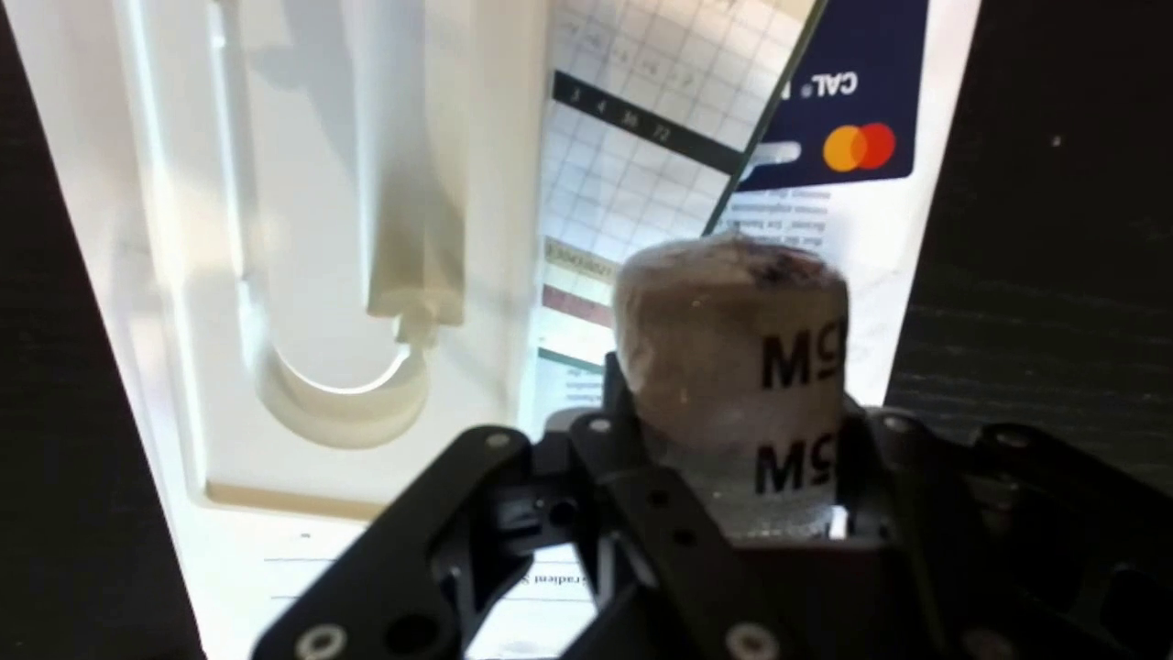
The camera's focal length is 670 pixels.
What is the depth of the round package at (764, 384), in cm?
13.6
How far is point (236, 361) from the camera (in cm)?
17.9
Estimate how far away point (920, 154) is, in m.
0.173
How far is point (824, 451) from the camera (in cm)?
13.6
